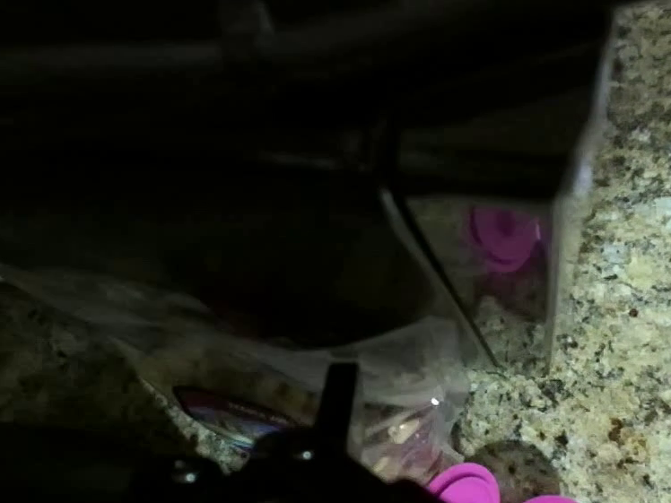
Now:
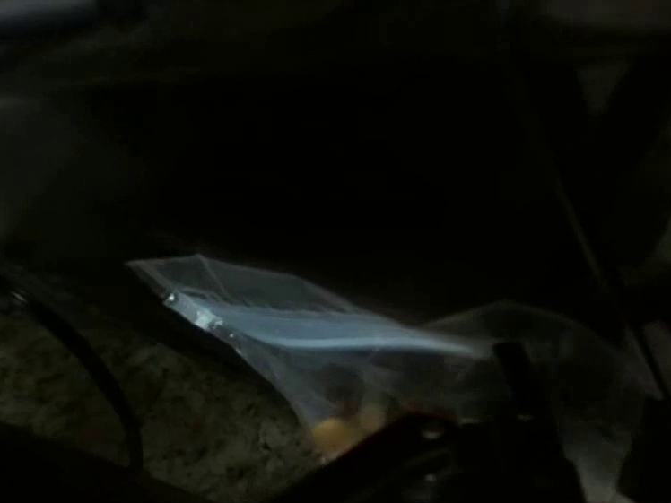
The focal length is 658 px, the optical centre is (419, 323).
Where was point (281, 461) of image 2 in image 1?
[82, 367]
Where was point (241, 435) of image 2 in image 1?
[29, 345]
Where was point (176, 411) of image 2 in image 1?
out of view
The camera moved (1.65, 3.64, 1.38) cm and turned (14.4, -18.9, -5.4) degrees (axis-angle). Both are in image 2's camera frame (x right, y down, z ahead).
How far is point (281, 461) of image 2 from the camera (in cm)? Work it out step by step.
Same point in image 1: (82, 367)
Lens distortion: small
Corrected for the turn = (82, 367) rotated by (-14.4, 18.9, 5.4) degrees = (306, 506)
Shift in y = 506 - 461 = 45 px
Pixels from centre = 506 - 323 = 183 px
Depth = (focal length · move down - pixels from centre · move ahead) / shift = (658 · 3.64 - 183 · 1.38) / 45 = (2395.12 - 252.54) / 45 = 2142.58 / 45 = 47.6 cm
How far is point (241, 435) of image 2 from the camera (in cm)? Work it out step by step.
Same point in image 1: (29, 345)
Lens distortion: small
Corrected for the turn = (29, 345) rotated by (-14.4, 18.9, 5.4) degrees = (267, 479)
Shift in y = 479 - 435 = 44 px
Pixels from centre = 479 - 323 = 156 px
Depth = (focal length · move down - pixels from centre · move ahead) / shift = (658 · 3.64 - 156 · 1.38) / 44 = (2395.12 - 215.28) / 44 = 2179.84 / 44 = 49.5 cm
